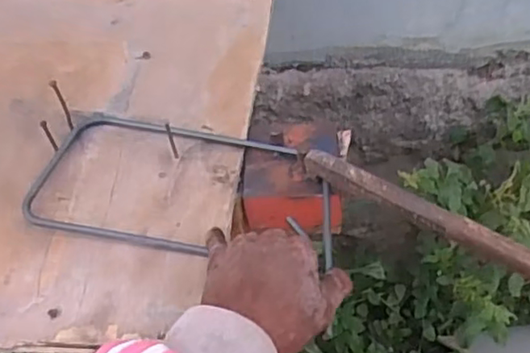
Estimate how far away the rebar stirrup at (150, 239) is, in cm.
56.9
